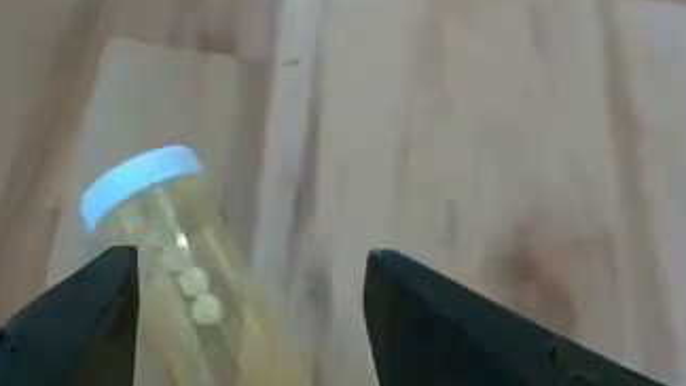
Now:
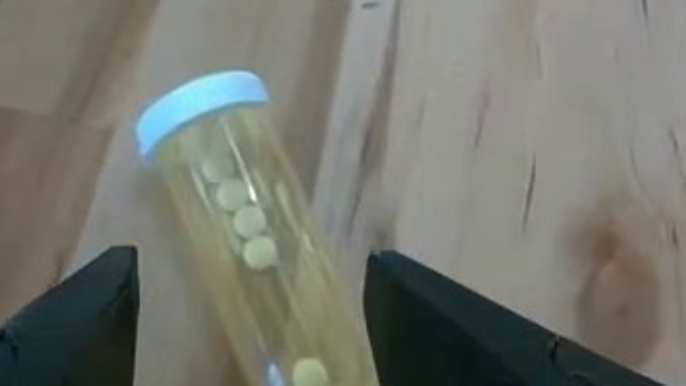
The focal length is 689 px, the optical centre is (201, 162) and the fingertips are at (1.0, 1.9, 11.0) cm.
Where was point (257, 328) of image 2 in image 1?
[211, 381]
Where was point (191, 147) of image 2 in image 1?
[135, 219]
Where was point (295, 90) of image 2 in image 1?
[228, 151]
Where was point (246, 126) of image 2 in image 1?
[184, 196]
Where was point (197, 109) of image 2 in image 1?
[138, 184]
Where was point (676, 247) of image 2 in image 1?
[588, 263]
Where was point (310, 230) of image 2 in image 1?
[250, 284]
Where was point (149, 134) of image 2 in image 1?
[94, 211]
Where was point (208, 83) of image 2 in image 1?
[146, 160]
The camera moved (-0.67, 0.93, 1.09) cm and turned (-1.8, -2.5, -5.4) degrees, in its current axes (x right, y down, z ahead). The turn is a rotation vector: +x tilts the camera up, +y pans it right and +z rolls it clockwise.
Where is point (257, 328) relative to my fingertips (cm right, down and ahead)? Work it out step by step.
Match in image 1: (211, 381)
Lens distortion: small
Corrected for the turn = (211, 381) rotated by (1.8, 2.5, 5.4) degrees = (221, 359)
Parallax in x = 221 - 257 = -36 px
Pixels from centre = 221 - 201 = 20 px
Depth = (focal length * move right - pixels from centre * move ahead) / parallax = (689 * (-0.67) - 20 * 1.09) / (-36) = (-461.63 - 21.8) / (-36) = -483.43 / (-36) = 13.4 cm
Right of the camera = (x - centre x) * depth / focal length = (257 - 201) * 13.4 / 689 = 1.1 cm
Down from the camera = (y - centre y) * depth / focal length = (328 - 162) * 13.4 / 689 = 3.2 cm
Offset = (right, down, depth) - fingertips = (1.1, 3.2, 13.4) - (1.0, 1.9, 11.0) = (0.1, 1.3, 2.4) cm
Between the fingers? no
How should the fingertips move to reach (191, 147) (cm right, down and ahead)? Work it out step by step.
Match in image 1: (135, 219)
Lens distortion: small
Corrected for the turn = (135, 219) rotated by (1.8, 2.5, 5.4) degrees = (161, 192)
Parallax in y = 192 - 147 = 45 px
Pixels from centre = 192 - 162 = 30 px
Depth = (focal length * move down - pixels from centre * move ahead) / parallax = (689 * 0.93 - 30 * 1.09) / 45 = (640.77 - 32.7) / 45 = 608.07 / 45 = 13.5 cm
Right of the camera = (x - centre x) * depth / focal length = (191 - 201) * 13.5 / 689 = -0.2 cm
Down from the camera = (y - centre y) * depth / focal length = (147 - 162) * 13.5 / 689 = -0.3 cm
Offset = (right, down, depth) - fingertips = (-0.2, -0.3, 13.5) - (1.0, 1.9, 11.0) = (-1.2, -2.2, 2.5) cm
Between the fingers? no
